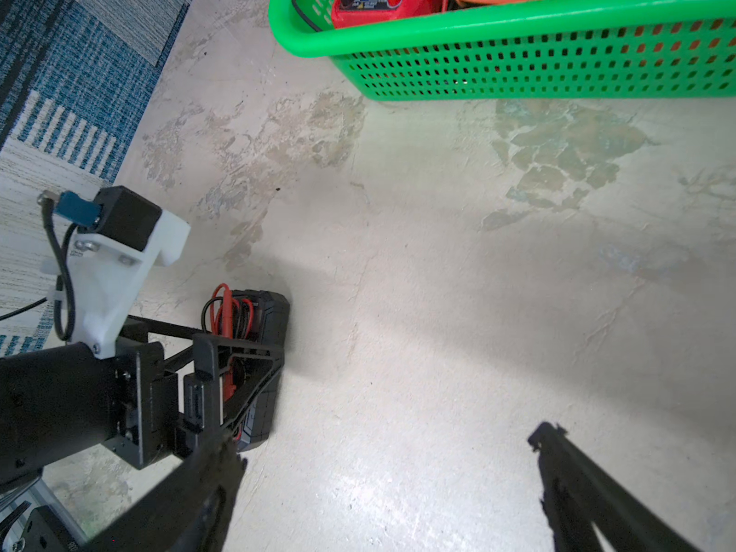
### Is the camera more than 79 cm away from point x=58, y=55?
nope

### Please tell me the depth of point x=107, y=365 as seen from the camera. Use centimetres.
18.6 cm

### i need the depth for point x=388, y=430
Use centimetres.
22.8 cm

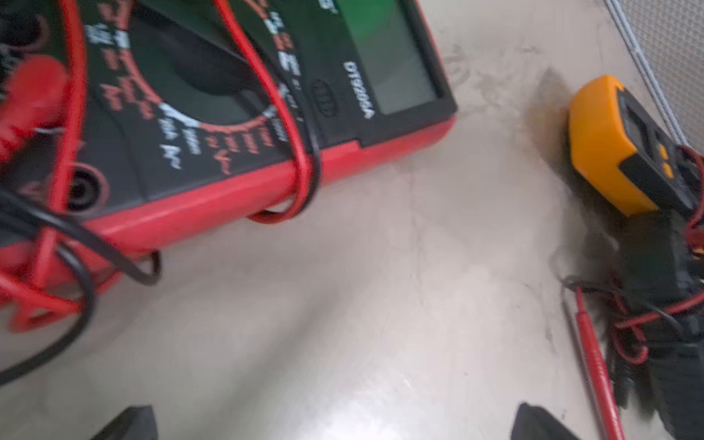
### Is the camera more than 10 cm away from point x=315, y=303?
yep

### Please tell me the depth of point x=485, y=42 as seen from the camera. Use centimetres.
23.5 cm

### i need the depth for point x=274, y=281
Use centimetres.
13.5 cm

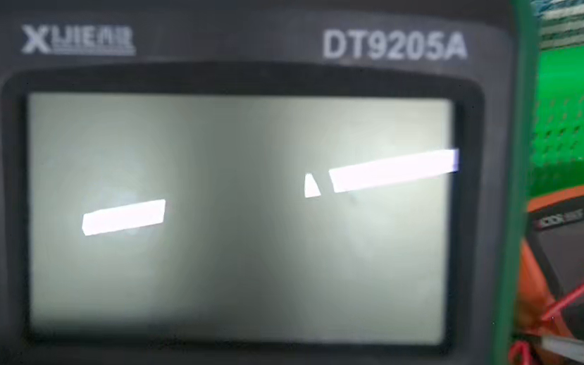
### Is the camera more than 4 cm away from point x=289, y=89?
yep

### Please tell me the depth of point x=16, y=23 as seen from the camera. Use centimetres.
5.7 cm

### i need the depth for point x=49, y=144
Use centimetres.
6.1 cm

